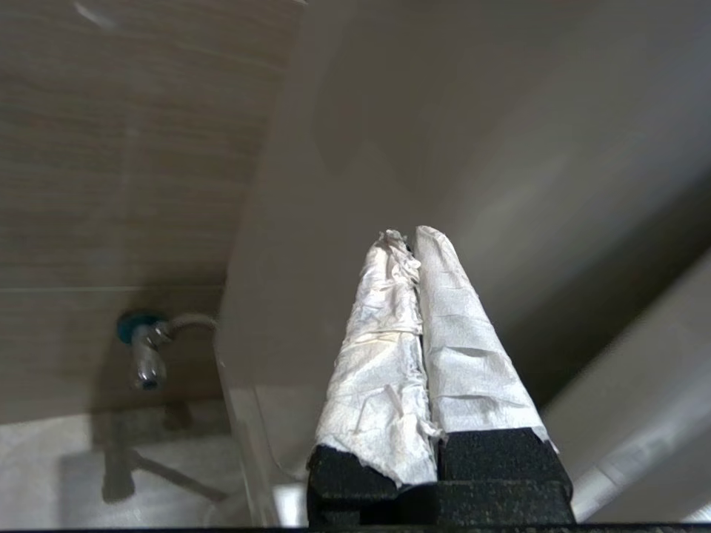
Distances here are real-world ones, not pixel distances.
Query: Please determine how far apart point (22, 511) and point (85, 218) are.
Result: about 45.0 centimetres
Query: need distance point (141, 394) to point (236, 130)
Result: about 47.5 centimetres
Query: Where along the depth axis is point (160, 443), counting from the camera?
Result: about 72.5 centimetres
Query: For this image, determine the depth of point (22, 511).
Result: about 62.4 centimetres
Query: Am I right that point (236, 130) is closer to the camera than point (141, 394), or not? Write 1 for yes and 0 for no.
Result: 1
